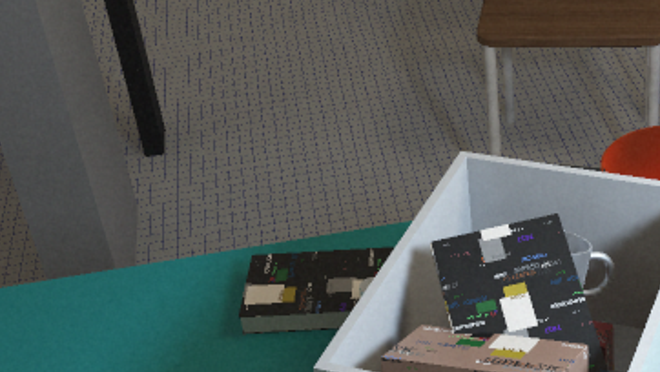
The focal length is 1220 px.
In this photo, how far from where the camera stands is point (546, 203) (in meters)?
1.429

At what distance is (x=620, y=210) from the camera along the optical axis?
4.550ft

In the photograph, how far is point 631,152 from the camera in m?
1.654

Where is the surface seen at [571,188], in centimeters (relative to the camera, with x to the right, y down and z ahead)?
(28.1, 0.2, 140.1)

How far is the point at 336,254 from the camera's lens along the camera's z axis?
1.640 meters

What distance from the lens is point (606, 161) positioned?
5.290 ft

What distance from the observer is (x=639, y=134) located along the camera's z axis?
164.4 centimetres

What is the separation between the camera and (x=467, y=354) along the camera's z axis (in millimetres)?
1182

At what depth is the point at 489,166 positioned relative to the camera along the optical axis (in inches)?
56.58
